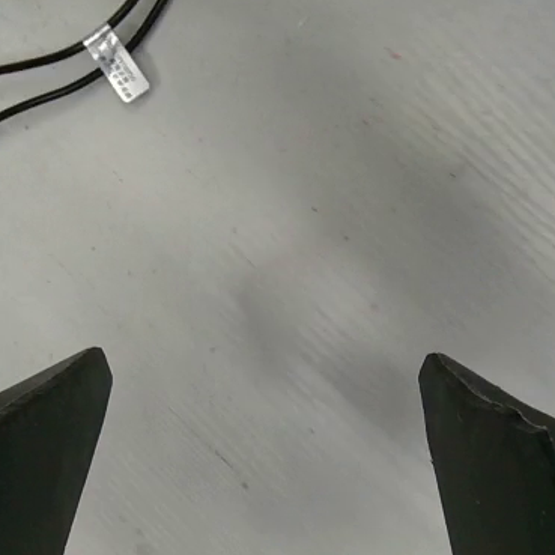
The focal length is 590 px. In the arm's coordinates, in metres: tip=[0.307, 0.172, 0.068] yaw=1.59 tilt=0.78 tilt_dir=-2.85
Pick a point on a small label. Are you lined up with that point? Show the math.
Small label: pixel (104, 45)
Spot straight below the gripper: (310, 328)
Gap right in the image: about -0.073 m
Gap up in the image: about 0.095 m
Image right, in the arm's axes = (cos(yaw), sin(yaw)) = (cos(1.59), sin(1.59)) = (-0.019, 1.000)
Image up, in the arm's axes = (-sin(yaw), cos(yaw)) = (-1.000, -0.019)
Move = gap right * image right + gap up * image up = -0.073 * (-0.019, 1.000) + 0.095 * (-1.000, -0.019) = (-0.094, -0.075) m
Target = tip + move = (0.307, 0.172) + (-0.094, -0.075) = (0.213, 0.097) m
Distance to move = sqrt((-0.094)^2 + (-0.075)^2) = 0.120 m
Lined up (within 0.02 m)? 0.120 >= 0.02, so no
